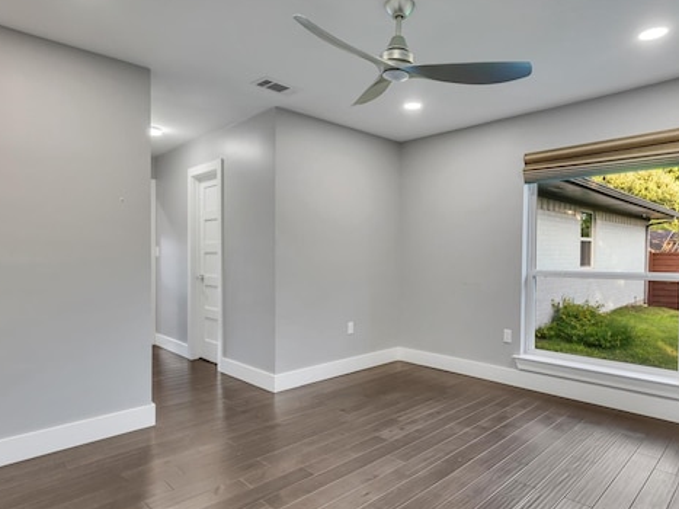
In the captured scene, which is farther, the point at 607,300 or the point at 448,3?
the point at 607,300

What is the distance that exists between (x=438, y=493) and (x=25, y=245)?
9.24 ft

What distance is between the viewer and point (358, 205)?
457 centimetres

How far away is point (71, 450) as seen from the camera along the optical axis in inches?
110

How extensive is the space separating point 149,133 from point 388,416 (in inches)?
109

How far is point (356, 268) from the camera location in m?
4.56

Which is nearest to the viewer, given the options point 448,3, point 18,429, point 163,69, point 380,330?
point 448,3

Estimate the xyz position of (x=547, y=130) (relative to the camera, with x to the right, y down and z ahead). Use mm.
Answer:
(1906, -1132, 3725)

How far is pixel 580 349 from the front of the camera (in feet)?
12.4

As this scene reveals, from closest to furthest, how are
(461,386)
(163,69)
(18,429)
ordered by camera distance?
(18,429) → (163,69) → (461,386)

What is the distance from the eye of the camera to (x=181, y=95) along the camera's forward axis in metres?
3.70

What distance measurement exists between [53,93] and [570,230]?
4.21m

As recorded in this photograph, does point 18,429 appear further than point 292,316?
No

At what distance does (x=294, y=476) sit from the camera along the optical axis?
7.78 ft

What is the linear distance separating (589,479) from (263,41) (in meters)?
3.23

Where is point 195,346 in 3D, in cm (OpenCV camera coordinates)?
(-169, 111, 516)

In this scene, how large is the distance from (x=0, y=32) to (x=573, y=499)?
163 inches

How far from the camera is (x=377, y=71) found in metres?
3.09

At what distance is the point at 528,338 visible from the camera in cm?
392

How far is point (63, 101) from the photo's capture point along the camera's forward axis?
2.88m

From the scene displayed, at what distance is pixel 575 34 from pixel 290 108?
2.38 meters

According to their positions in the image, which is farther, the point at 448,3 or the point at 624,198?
the point at 624,198

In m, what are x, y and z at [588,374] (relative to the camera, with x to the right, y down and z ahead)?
(2.12, 1.02, 3.40)
